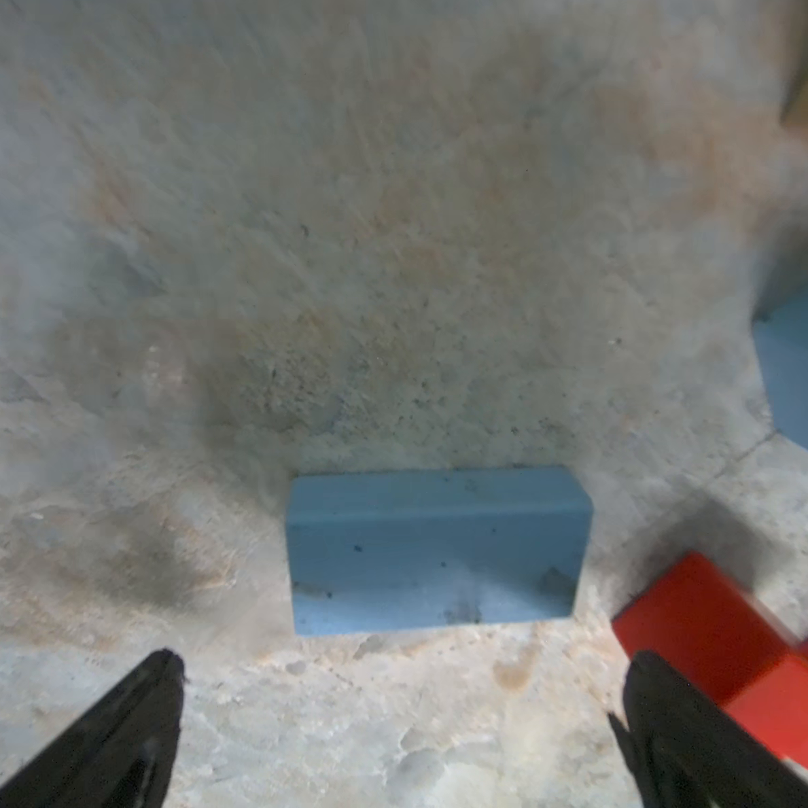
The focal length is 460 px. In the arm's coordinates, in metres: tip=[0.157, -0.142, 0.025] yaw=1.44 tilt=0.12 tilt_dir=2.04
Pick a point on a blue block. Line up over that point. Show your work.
Blue block: pixel (412, 548)
Where the gripper would land: (399, 645)
Gap right in the picture ≈ 0.003 m
Gap up in the picture ≈ 0.025 m
Picture right, in the arm's axes = (cos(yaw), sin(yaw)) = (cos(1.44), sin(1.44)) = (0.130, 0.991)
Picture up, in the arm's axes = (-sin(yaw), cos(yaw)) = (-0.991, 0.130)
Move = gap right × picture right + gap up × picture up = 0.003 × (0.130, 0.991) + 0.025 × (-0.991, 0.130) = (-0.024, 0.006) m
Target = tip + move = (0.157, -0.142) + (-0.024, 0.006) = (0.133, -0.136) m
Distance to move = √((-0.024)² + 0.006²) = 0.025 m
Lined up already (within 0.02 m)? 0.025 ≥ 0.02, so no
